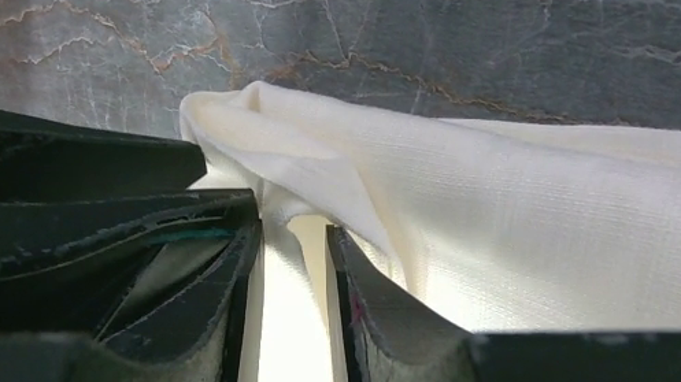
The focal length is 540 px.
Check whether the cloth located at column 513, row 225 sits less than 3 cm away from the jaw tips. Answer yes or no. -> no
